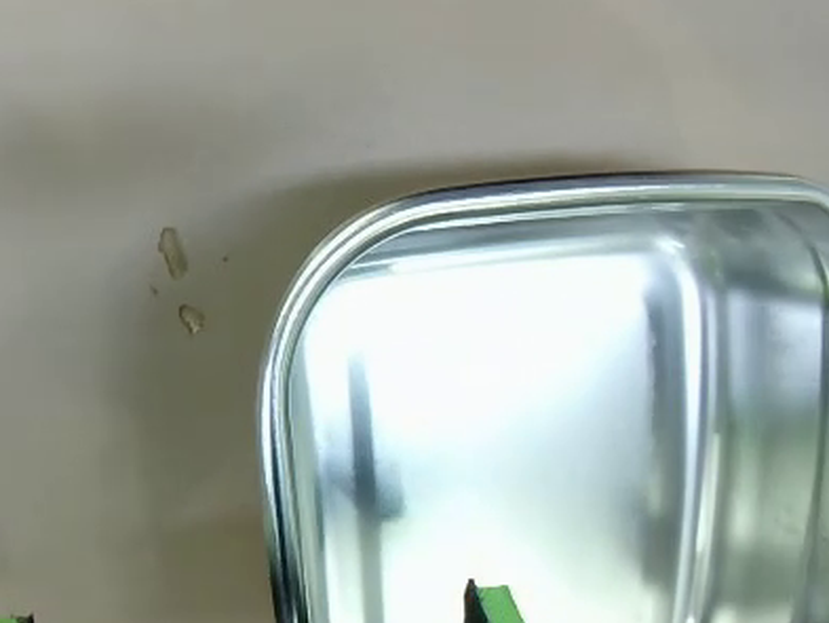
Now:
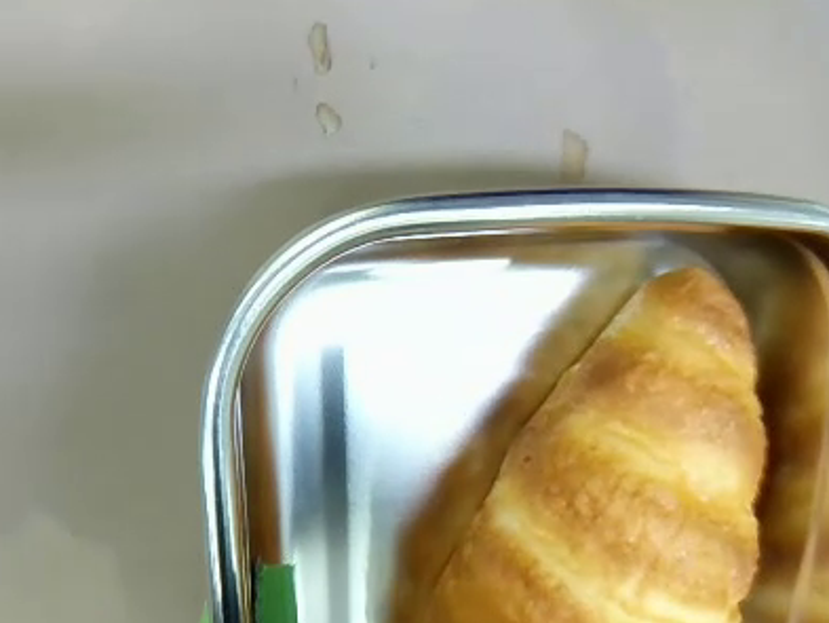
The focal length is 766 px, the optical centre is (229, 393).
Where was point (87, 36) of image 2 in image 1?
out of view
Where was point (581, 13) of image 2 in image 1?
[437, 139]
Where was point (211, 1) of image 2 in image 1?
[71, 219]
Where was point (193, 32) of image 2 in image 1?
[60, 253]
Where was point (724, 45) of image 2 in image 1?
[603, 124]
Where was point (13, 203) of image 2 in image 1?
out of view
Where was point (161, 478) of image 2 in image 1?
out of view
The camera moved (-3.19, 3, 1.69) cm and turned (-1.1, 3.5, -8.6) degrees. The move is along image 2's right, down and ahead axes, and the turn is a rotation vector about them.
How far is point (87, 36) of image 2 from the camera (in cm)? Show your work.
In image 1: out of view, so can't triangulate
Estimated depth ≈ 13.0 cm
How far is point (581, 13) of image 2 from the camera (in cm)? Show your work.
In image 1: (437, 139)
Lens distortion: too large to triangulate
Estimated depth ≈ 13.6 cm
